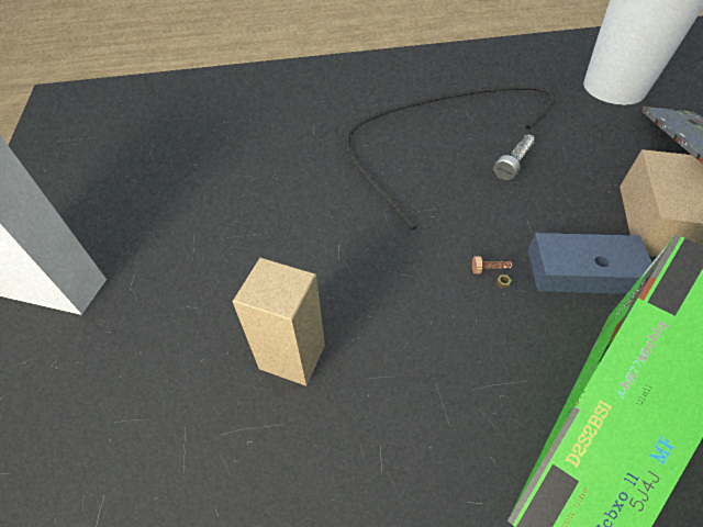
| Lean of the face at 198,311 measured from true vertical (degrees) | 90 |
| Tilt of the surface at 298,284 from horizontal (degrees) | 0 |
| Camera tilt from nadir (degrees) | 38 |
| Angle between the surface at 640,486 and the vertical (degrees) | 61 |
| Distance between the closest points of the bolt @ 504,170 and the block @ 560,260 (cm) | 8.1 |
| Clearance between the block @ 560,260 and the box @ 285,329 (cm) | 17.3 |
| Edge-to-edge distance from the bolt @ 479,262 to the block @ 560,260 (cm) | 2.0 |
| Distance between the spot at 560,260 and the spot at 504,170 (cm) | 12.0 |
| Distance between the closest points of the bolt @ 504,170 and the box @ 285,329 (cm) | 24.0 |
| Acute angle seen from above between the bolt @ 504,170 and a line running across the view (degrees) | 54 |
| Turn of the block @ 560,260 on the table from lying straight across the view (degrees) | 3 |
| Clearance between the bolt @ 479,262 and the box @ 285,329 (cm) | 13.4 |
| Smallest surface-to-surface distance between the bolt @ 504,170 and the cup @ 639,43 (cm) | 13.1 |
